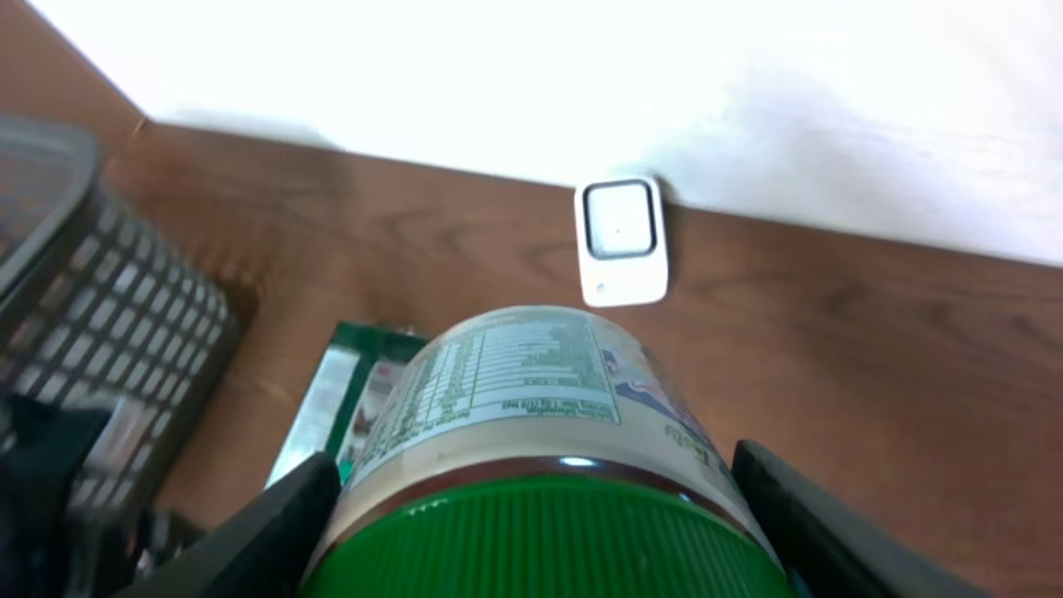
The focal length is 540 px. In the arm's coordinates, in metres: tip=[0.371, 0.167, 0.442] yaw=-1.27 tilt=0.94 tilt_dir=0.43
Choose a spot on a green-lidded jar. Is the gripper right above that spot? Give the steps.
Green-lidded jar: pixel (540, 487)
Going straight down, the gripper lands at: (525, 494)
Offset right in the image: about 0.007 m
Offset up in the image: about -0.003 m
Image right, in the arm's axes = (cos(yaw), sin(yaw)) = (cos(-1.27), sin(-1.27)) = (0.296, -0.955)
Image up, in the arm's axes = (-sin(yaw), cos(yaw)) = (0.955, 0.296)
Move = offset right * image right + offset up * image up = 0.007 * (0.296, -0.955) + (-0.003) * (0.955, 0.296) = (-0.001, -0.008) m
Target = tip + move = (0.371, 0.167) + (-0.001, -0.008) = (0.370, 0.159) m
Length of the move = sqrt((-0.001)^2 + (-0.008)^2) = 0.008 m
Lined up (within 0.02 m)? 0.008 < 0.02, so yes
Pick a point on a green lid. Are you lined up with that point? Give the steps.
Green lid: pixel (525, 537)
Going straight down, the gripper lands at: (525, 494)
Offset right in the image: about 0.006 m
Offset up in the image: about -0.009 m
Image right, in the arm's axes = (cos(yaw), sin(yaw)) = (cos(-1.27), sin(-1.27)) = (0.296, -0.955)
Image up, in the arm's axes = (-sin(yaw), cos(yaw)) = (0.955, 0.296)
Move = offset right * image right + offset up * image up = 0.006 * (0.296, -0.955) + (-0.009) * (0.955, 0.296) = (-0.007, -0.008) m
Target = tip + move = (0.371, 0.167) + (-0.007, -0.008) = (0.364, 0.159) m
Length of the move = sqrt((-0.007)^2 + (-0.008)^2) = 0.011 m
Lined up (within 0.02 m)? 0.011 < 0.02, so yes
